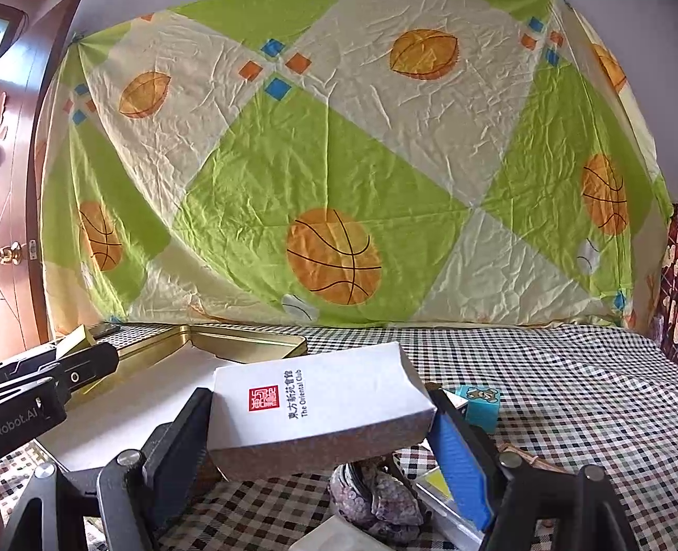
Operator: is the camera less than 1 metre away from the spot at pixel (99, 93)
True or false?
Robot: True.
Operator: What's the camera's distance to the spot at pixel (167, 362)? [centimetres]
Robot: The spot at pixel (167, 362) appears at a camera distance of 36.5 centimetres.
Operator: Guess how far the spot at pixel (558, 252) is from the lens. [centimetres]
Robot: Measured from the camera, the spot at pixel (558, 252) is 47.7 centimetres away.
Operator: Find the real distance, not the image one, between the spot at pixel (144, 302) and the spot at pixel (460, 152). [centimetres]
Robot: As the crow flies, the spot at pixel (144, 302) to the spot at pixel (460, 152) is 66.2 centimetres.
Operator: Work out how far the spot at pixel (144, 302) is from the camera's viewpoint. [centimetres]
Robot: Measured from the camera, the spot at pixel (144, 302) is 57.3 centimetres away.
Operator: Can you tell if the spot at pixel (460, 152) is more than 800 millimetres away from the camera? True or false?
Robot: False.
